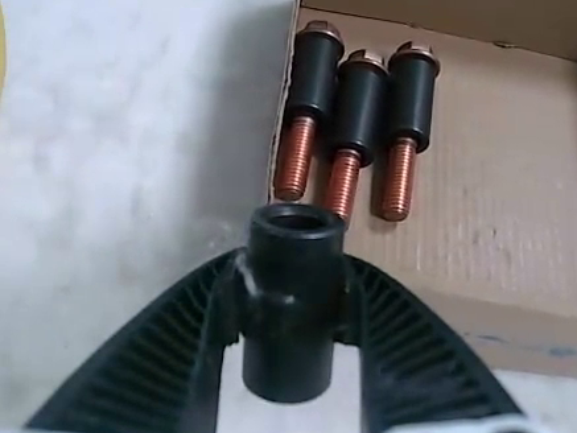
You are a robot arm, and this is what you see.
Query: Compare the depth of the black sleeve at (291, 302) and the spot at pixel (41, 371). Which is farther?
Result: I'd go with the spot at pixel (41, 371).
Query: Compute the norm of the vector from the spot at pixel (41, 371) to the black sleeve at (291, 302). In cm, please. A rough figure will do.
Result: It's about 9 cm.
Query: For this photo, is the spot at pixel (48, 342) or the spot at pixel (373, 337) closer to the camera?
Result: It looks like the spot at pixel (373, 337) is nearer.
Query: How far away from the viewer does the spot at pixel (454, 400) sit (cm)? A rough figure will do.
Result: Somewhere near 9 cm.
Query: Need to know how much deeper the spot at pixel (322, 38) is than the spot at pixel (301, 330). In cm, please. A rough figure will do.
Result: The spot at pixel (322, 38) is 9 cm farther back.
